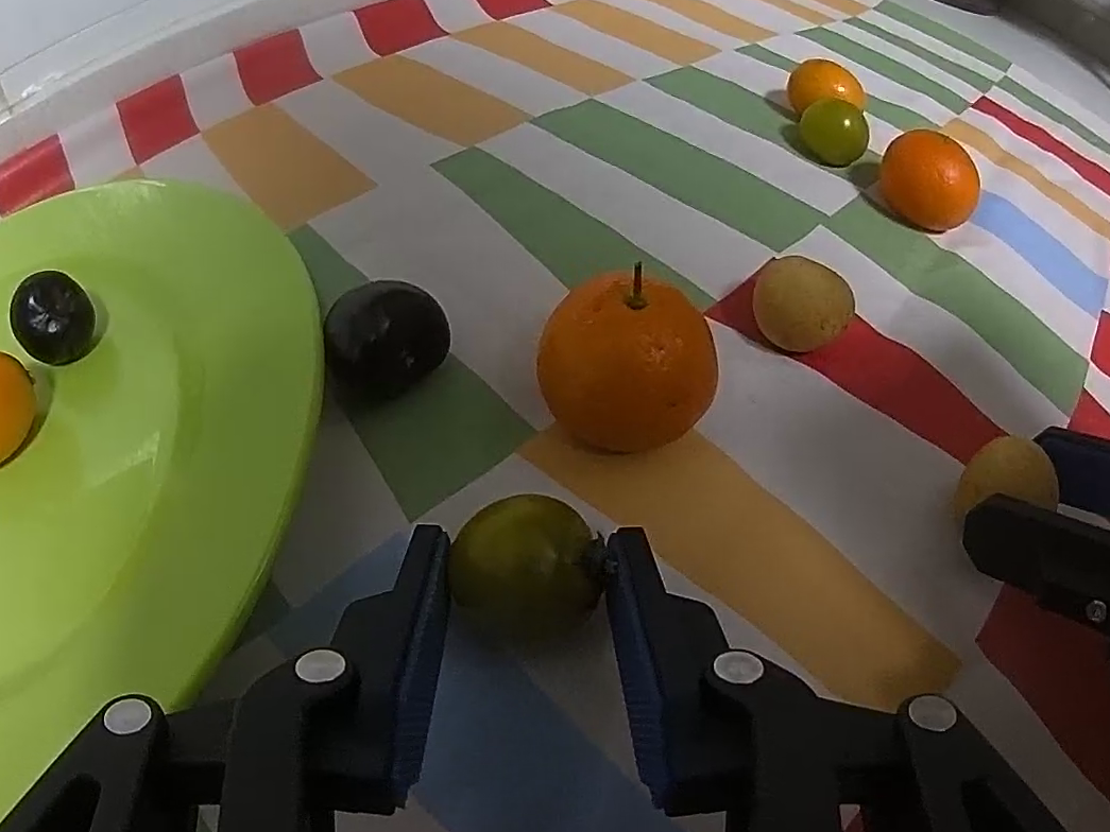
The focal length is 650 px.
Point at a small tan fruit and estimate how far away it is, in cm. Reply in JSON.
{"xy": [803, 304], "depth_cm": 15.5}
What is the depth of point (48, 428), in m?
0.146
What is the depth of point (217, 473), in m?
0.130
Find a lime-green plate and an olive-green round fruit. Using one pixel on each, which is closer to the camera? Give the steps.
Lime-green plate: at (177, 475), depth: about 13.5 cm
Olive-green round fruit: at (526, 576), depth: about 10.5 cm
Compare the depths: 10.5 < 13.5
Answer: olive-green round fruit
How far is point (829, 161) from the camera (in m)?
0.231
